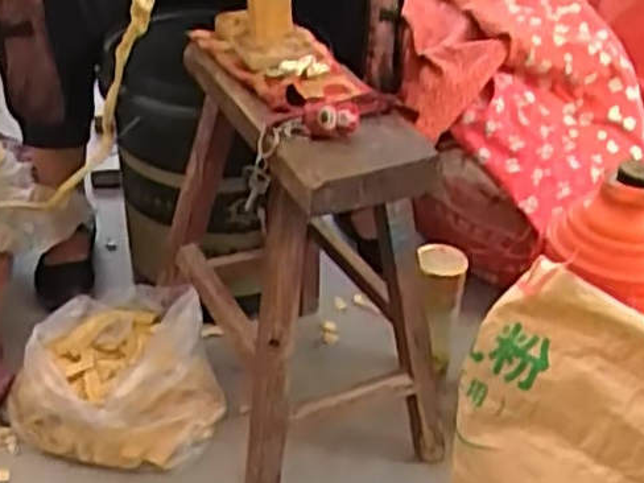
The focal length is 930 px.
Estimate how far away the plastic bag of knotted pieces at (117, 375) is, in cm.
114.2
